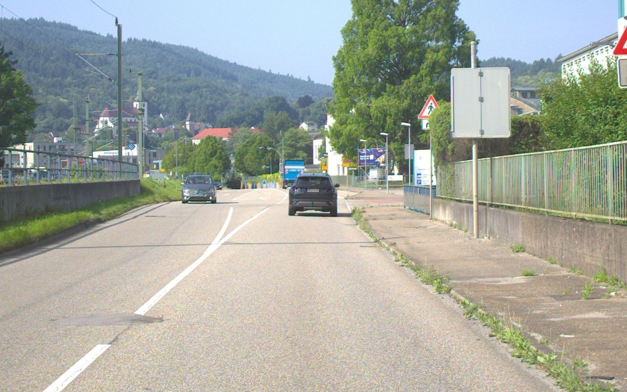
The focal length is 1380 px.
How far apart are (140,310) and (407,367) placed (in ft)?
17.5

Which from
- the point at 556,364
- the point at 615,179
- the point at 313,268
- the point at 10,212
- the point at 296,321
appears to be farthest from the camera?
the point at 10,212

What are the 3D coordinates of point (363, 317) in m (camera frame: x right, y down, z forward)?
(0.55, 1.34, 15.31)

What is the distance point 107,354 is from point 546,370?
12.3ft

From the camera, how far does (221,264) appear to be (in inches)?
950

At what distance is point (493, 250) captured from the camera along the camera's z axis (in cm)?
2646

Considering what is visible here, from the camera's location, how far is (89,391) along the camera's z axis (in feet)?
32.4

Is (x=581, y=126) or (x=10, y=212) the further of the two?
(x=10, y=212)

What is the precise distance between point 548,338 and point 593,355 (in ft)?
3.85

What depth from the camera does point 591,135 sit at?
24099 millimetres

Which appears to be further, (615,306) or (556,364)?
(615,306)

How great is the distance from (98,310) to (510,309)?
4.71m

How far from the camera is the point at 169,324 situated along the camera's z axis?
14.4 m

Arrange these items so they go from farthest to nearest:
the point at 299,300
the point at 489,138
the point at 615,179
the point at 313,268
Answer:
the point at 489,138
the point at 313,268
the point at 615,179
the point at 299,300

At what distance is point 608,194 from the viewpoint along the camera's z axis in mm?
19375

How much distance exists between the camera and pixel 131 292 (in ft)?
60.0

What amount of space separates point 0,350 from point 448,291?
763cm

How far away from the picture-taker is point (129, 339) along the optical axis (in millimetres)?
13013

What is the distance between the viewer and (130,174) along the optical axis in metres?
67.5

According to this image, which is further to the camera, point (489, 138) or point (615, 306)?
point (489, 138)

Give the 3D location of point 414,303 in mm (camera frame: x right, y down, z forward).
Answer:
(1256, 1327, 17084)

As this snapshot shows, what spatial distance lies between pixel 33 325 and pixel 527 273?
8972 mm

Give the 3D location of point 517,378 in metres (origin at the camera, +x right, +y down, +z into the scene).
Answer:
(1.59, 1.42, 10.73)
